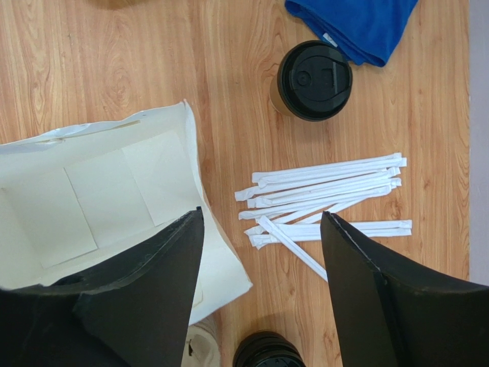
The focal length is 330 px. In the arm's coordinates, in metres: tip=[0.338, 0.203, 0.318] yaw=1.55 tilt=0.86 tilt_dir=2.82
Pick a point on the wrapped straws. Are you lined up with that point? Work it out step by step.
Wrapped straws: pixel (324, 199)
Spot straight below the gripper: (190, 179)
Error right in the image ≈ 0.191 m
Error up in the image ≈ -0.035 m
Image right, in the arm's axes = (cos(yaw), sin(yaw)) = (cos(1.55), sin(1.55)) = (0.021, 1.000)
Image up, in the arm's axes = (-sin(yaw), cos(yaw)) = (-1.000, 0.021)
Move = error right × image right + error up × image up = 0.191 × (0.021, 1.000) + (-0.035) × (-1.000, 0.021) = (0.039, 0.190) m
New position = tip + move = (0.338, 0.203) + (0.039, 0.190) = (0.377, 0.393) m
Distance to move = √(0.039² + 0.190²) = 0.194 m
Lined up (within 0.02 m)? 0.194 ≥ 0.02, so no
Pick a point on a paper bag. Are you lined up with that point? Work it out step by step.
Paper bag: pixel (56, 199)
Spot straight below the gripper: (190, 179)
Error right in the image ≈ -0.160 m
Error up in the image ≈ -0.021 m
Image right, in the arm's axes = (cos(yaw), sin(yaw)) = (cos(1.55), sin(1.55)) = (0.021, 1.000)
Image up, in the arm's axes = (-sin(yaw), cos(yaw)) = (-1.000, 0.021)
Move = error right × image right + error up × image up = -0.160 × (0.021, 1.000) + (-0.021) × (-1.000, 0.021) = (0.018, -0.160) m
New position = tip + move = (0.338, 0.203) + (0.018, -0.160) = (0.356, 0.043) m
Distance to move = √(0.018² + (-0.160)²) = 0.161 m
Lined up (within 0.02 m)? 0.161 ≥ 0.02, so no
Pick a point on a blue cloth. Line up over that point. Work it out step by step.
Blue cloth: pixel (354, 23)
Spot straight below the gripper: (190, 179)
Error right in the image ≈ 0.219 m
Error up in the image ≈ 0.209 m
Image right, in the arm's axes = (cos(yaw), sin(yaw)) = (cos(1.55), sin(1.55)) = (0.021, 1.000)
Image up, in the arm's axes = (-sin(yaw), cos(yaw)) = (-1.000, 0.021)
Move = error right × image right + error up × image up = 0.219 × (0.021, 1.000) + 0.209 × (-1.000, 0.021) = (-0.204, 0.223) m
New position = tip + move = (0.338, 0.203) + (-0.204, 0.223) = (0.134, 0.426) m
Distance to move = √((-0.204)² + 0.223²) = 0.302 m
Already lined up (within 0.02 m)? 0.302 ≥ 0.02, so no
